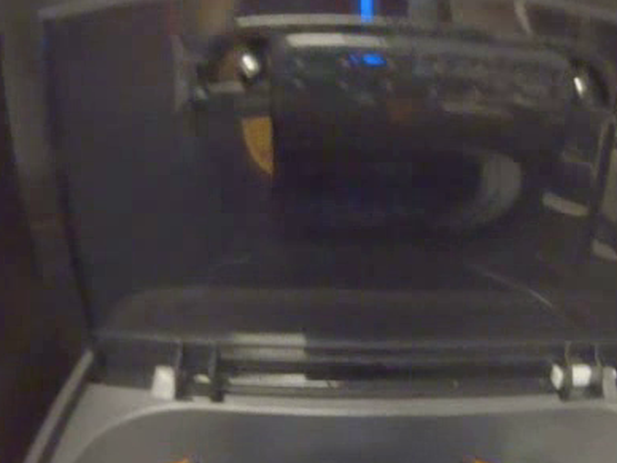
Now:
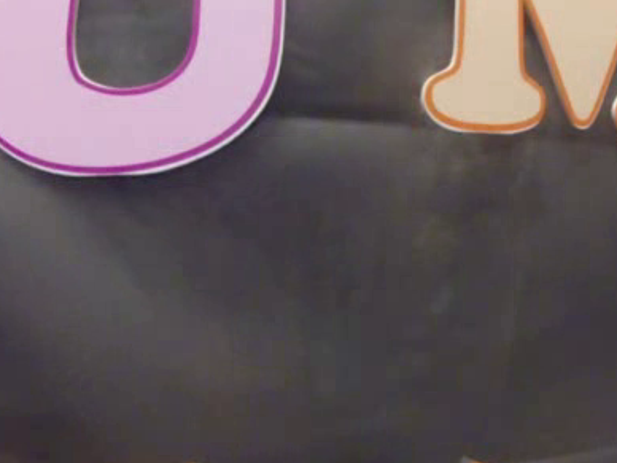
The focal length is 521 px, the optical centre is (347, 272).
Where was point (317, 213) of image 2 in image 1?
out of view
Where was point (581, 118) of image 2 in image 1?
out of view
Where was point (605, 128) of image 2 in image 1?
out of view
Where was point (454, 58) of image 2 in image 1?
out of view
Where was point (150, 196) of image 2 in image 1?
out of view
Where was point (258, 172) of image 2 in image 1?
out of view
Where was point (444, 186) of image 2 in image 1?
out of view
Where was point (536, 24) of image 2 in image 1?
out of view
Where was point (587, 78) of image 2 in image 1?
out of view
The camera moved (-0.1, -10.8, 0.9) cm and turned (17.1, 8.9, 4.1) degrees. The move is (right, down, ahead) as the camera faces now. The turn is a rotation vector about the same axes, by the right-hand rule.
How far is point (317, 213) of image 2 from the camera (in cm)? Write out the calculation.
In image 1: out of view, so can't triangulate
Estimated depth: about 39.1 cm
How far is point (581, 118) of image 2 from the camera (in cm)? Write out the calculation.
In image 1: out of view, so can't triangulate
Estimated depth: about 40.2 cm
